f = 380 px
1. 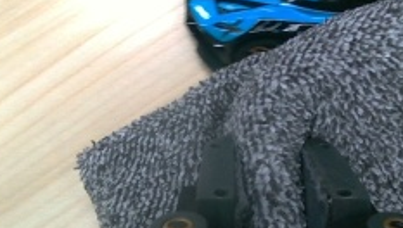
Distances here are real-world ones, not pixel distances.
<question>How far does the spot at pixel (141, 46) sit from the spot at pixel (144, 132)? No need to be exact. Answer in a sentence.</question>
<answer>Measured in 3D, the distance from the spot at pixel (144, 132) to the spot at pixel (141, 46) is 3 inches.</answer>
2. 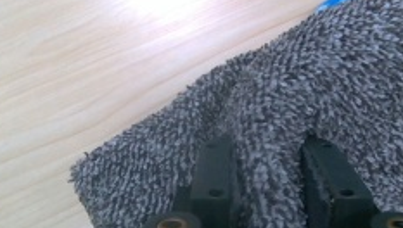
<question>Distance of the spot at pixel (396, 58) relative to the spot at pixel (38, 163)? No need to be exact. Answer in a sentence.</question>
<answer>The spot at pixel (38, 163) and the spot at pixel (396, 58) are 6 inches apart.</answer>
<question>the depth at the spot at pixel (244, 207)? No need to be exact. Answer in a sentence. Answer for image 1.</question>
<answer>The camera is separated from the spot at pixel (244, 207) by 3 inches.</answer>
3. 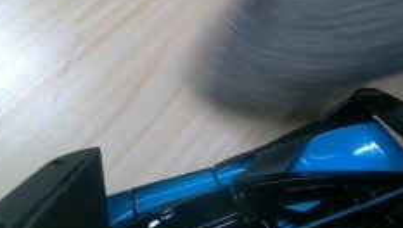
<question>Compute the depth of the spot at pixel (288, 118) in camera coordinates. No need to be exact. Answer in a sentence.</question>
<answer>The spot at pixel (288, 118) lies at roughly 6 inches from the camera.</answer>
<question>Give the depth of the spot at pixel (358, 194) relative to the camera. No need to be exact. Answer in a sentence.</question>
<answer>The image puts the spot at pixel (358, 194) at a depth of 4 inches.</answer>
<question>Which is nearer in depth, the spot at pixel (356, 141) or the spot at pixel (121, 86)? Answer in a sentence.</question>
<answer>In this photo, of the spot at pixel (356, 141) and the spot at pixel (121, 86), the one closer to the camera is the spot at pixel (356, 141).</answer>
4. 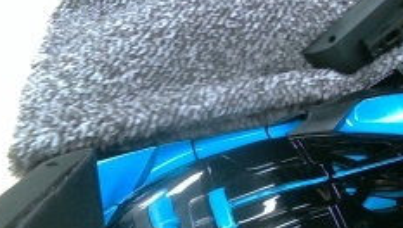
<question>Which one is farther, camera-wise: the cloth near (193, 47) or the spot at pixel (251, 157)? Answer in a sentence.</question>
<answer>Between the cloth near (193, 47) and the spot at pixel (251, 157), the one lying at greater depth is the cloth near (193, 47).</answer>
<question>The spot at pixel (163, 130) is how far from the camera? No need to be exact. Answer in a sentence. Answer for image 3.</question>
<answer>Along the camera's viewing axis, the spot at pixel (163, 130) is 6 inches out.</answer>
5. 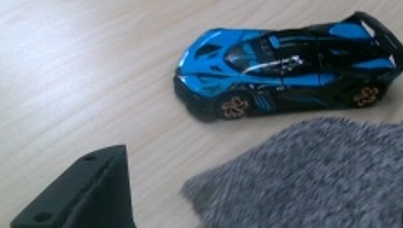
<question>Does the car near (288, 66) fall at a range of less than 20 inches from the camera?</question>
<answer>yes</answer>
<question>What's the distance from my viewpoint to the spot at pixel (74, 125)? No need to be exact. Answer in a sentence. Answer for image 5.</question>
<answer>The distance from the camera to the spot at pixel (74, 125) comes out to 9 inches.</answer>
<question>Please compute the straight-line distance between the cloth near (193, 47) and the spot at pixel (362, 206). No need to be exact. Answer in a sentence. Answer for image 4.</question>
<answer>The direct distance between the cloth near (193, 47) and the spot at pixel (362, 206) works out to 3 inches.</answer>
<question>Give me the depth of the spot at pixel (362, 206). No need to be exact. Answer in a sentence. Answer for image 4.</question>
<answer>Judging by eye, the spot at pixel (362, 206) is 4 inches from the camera.</answer>
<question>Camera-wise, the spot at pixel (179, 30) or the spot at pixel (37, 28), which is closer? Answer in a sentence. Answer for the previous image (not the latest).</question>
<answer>Looking at the spot at pixel (179, 30) and the spot at pixel (37, 28), the camera sits closer to the spot at pixel (179, 30).</answer>
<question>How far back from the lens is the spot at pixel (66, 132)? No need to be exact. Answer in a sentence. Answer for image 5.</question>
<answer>In camera coordinates, the spot at pixel (66, 132) has a depth of 9 inches.</answer>
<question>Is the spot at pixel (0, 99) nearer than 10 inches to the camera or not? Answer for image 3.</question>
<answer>yes</answer>
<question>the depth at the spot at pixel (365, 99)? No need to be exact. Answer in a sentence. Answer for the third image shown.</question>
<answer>Along the camera's viewing axis, the spot at pixel (365, 99) is 4 inches out.</answer>
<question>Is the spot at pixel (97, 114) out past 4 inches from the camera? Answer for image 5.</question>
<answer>yes</answer>
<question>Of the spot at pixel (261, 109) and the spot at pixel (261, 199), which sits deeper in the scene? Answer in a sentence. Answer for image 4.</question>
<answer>Of the spot at pixel (261, 109) and the spot at pixel (261, 199), the one with the larger depth is the spot at pixel (261, 109).</answer>
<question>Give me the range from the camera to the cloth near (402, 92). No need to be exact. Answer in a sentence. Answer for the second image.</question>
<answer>Measured from the camera, the cloth near (402, 92) is 3 inches away.</answer>
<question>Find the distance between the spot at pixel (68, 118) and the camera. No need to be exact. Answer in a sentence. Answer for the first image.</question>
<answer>The spot at pixel (68, 118) is at a depth of 6 inches.</answer>
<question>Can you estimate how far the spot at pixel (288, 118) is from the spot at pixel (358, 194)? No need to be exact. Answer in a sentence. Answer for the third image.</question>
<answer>The vector from the spot at pixel (358, 194) to the spot at pixel (288, 118) has a length of 2 inches.</answer>
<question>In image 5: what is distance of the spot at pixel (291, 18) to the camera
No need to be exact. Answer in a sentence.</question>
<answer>The spot at pixel (291, 18) has a depth from the camera of 13 inches.</answer>
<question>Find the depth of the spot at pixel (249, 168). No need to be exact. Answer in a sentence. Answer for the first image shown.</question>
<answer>The spot at pixel (249, 168) is at a depth of 3 inches.</answer>
